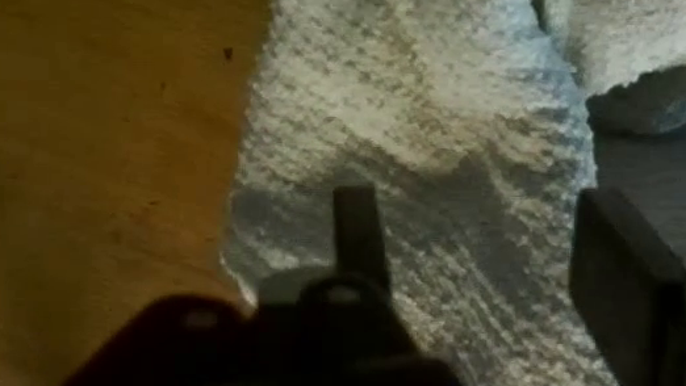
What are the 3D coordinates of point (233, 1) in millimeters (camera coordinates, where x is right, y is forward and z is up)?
(-41, 350, 71)

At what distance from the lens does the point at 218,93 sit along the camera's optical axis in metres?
0.359

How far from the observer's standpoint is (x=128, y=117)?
364mm

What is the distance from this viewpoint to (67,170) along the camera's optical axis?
0.372 meters

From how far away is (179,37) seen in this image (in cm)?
35.5

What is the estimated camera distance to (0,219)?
14.93 inches

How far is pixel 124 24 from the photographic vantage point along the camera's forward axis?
0.355m

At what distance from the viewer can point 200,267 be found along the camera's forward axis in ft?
1.238

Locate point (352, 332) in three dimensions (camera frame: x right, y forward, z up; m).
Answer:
(0.001, 0.118, -0.017)

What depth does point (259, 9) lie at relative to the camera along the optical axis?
35.0 centimetres

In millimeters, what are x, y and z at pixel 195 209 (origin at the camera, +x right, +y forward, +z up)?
(-57, 372, -6)

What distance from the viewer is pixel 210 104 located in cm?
36.0
